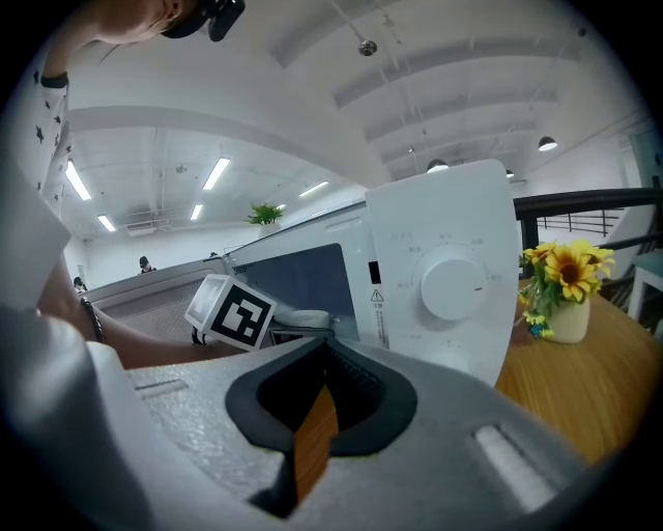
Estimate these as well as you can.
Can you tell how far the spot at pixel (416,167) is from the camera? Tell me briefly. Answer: Roughly 14.0 ft.
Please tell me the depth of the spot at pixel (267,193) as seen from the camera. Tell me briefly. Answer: Somewhere near 15.6 ft.
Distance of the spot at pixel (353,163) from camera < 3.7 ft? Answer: no
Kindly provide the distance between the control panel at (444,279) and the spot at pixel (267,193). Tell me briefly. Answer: Somewhere around 18.4 ft.
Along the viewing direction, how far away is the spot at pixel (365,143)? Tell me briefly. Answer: Depth: 10.5 ft.
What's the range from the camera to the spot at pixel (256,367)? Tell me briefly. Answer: Looks like 0.2 ft.
